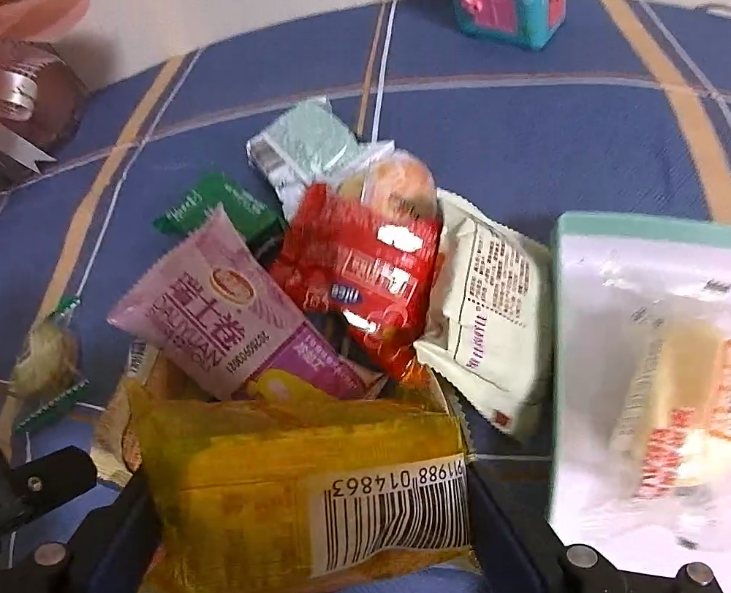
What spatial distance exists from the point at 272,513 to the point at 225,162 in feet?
0.825

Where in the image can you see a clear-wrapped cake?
(688, 412)

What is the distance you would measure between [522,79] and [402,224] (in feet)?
0.542

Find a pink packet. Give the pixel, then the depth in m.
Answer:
(229, 326), 0.153 m

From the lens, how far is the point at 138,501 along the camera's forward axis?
0.080 m

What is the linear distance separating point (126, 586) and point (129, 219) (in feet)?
0.900

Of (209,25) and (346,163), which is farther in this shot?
(209,25)

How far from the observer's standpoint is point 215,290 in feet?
0.507

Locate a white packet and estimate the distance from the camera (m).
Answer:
[494, 308], 0.160 m

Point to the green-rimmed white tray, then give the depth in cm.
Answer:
[667, 229], 16.1 cm

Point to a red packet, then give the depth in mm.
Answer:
[362, 265], 167 mm

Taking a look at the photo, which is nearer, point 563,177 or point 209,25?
point 563,177

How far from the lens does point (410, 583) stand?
14.3cm

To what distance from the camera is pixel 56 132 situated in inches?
15.30

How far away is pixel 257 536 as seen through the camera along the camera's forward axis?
8.2cm

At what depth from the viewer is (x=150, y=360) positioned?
179 millimetres

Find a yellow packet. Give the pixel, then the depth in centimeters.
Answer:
(272, 469), 8.8 centimeters

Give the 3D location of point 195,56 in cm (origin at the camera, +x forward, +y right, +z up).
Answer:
(39.5, -16.6, 25.4)

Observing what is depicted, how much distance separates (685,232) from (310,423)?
175 mm

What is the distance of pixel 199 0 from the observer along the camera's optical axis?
0.357 meters

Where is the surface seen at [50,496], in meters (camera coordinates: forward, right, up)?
(0.110, -0.103, -0.065)

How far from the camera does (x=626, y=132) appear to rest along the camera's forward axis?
0.712 ft

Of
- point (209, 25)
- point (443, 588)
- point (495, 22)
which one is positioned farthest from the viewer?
point (209, 25)
